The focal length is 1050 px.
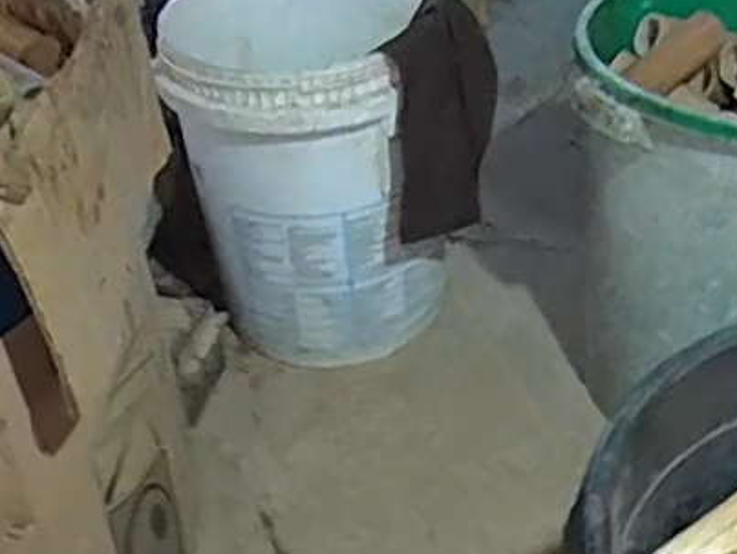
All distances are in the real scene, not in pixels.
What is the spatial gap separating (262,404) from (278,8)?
60.4cm

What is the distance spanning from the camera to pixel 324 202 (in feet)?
4.63

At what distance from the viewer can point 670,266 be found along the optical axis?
48.33 inches

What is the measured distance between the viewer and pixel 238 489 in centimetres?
136.4

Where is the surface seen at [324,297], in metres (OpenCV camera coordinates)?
(-0.063, 0.029, 1.519)

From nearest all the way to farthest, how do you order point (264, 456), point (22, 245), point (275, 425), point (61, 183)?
point (22, 245)
point (61, 183)
point (264, 456)
point (275, 425)

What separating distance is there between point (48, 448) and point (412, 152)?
0.68 m

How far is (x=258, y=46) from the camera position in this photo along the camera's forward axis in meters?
1.63

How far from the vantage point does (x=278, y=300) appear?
1509mm

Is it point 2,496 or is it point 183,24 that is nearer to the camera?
point 2,496

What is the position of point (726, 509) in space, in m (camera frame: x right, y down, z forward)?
(0.276, 0.179, 0.813)

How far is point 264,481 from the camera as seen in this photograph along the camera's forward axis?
1.39m

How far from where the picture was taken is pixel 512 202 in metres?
2.22

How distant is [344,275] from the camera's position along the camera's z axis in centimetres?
149.6

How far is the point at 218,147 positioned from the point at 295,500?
476 millimetres

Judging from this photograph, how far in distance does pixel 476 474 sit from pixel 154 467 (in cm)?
51.4

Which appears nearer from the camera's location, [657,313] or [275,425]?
[657,313]

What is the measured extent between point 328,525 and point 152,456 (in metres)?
0.36

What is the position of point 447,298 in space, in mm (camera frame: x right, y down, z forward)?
(122, 34, 1642)

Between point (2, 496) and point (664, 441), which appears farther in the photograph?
point (2, 496)

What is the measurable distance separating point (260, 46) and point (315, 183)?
1.139 feet

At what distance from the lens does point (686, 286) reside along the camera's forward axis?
122.9 cm

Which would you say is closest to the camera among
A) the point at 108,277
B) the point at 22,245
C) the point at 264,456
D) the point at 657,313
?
the point at 22,245
